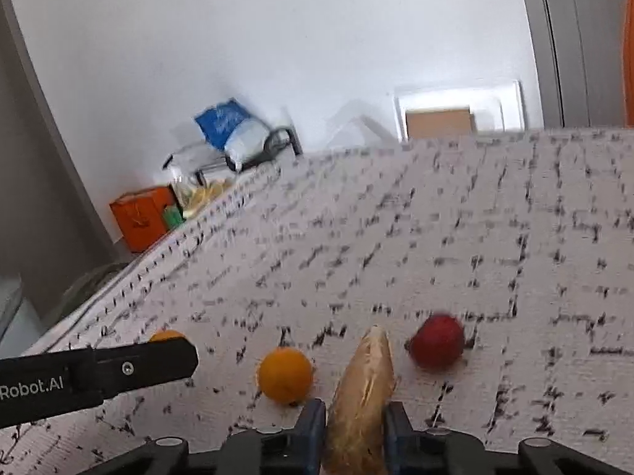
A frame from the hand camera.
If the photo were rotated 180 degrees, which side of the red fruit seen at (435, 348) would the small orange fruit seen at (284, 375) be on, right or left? Right.
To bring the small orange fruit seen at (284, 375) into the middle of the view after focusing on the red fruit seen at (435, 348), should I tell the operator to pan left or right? Left.
